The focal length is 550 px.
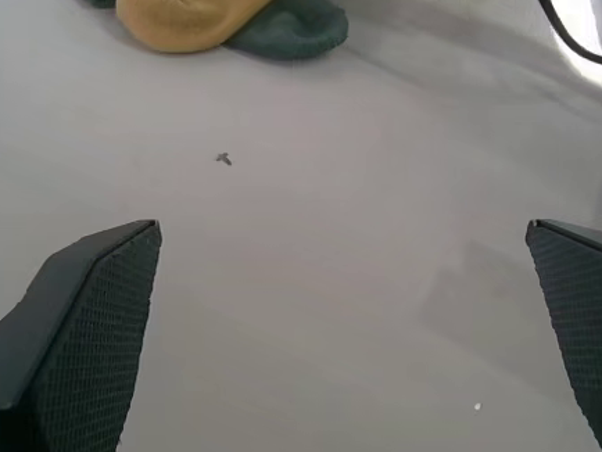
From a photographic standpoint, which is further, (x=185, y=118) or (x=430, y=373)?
(x=185, y=118)

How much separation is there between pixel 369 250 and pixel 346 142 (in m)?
0.072

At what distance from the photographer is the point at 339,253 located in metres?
0.219

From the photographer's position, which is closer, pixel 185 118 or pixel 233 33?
pixel 185 118

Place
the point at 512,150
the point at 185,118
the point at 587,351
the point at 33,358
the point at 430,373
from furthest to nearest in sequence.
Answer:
the point at 512,150 → the point at 185,118 → the point at 430,373 → the point at 587,351 → the point at 33,358

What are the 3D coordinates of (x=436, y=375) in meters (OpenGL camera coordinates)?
(0.046, -0.051, -0.190)

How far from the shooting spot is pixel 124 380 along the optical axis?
0.273 ft

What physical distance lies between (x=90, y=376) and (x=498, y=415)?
15.1 centimetres

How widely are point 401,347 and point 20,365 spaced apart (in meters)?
0.151

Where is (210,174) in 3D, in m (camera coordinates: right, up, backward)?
(-0.039, 0.022, -0.236)

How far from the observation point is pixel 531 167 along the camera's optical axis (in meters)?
0.292

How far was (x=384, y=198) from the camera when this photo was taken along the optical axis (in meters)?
0.247

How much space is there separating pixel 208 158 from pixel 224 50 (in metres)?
0.100

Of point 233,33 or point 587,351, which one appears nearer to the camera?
point 587,351

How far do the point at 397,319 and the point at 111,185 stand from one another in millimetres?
123

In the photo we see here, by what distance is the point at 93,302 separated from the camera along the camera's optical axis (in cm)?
7.3

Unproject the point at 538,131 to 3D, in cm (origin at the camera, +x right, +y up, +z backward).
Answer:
(14.0, 5.6, -32.2)

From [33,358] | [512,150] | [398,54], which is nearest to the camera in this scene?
[33,358]

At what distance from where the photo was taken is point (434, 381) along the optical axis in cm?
18.7

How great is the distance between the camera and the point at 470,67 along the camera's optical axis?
1.182 ft

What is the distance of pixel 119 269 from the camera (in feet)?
0.269

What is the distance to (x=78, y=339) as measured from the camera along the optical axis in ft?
0.226

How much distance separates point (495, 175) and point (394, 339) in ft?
0.411
